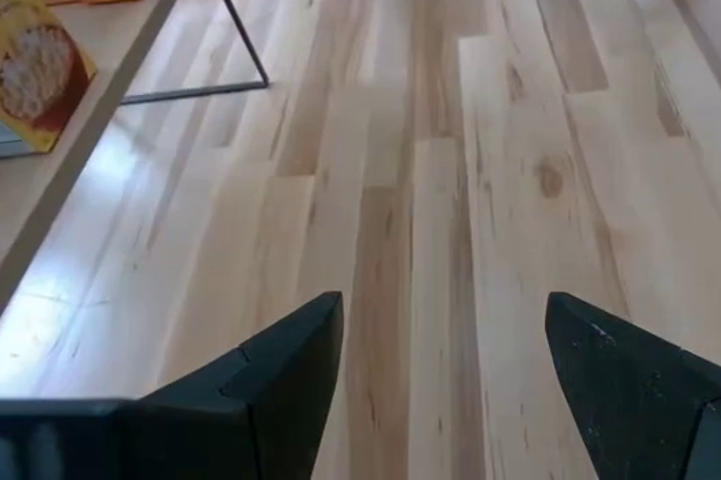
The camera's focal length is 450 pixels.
Q1. For the fingers to point straight at the yellow box at <32, 69>, how much horizontal and vertical travel is needed?
A1. Left: 201mm, up: 58mm

Q2. tcp to the yellow box at <32, 69> along the approach axis, how far
A2. 140mm

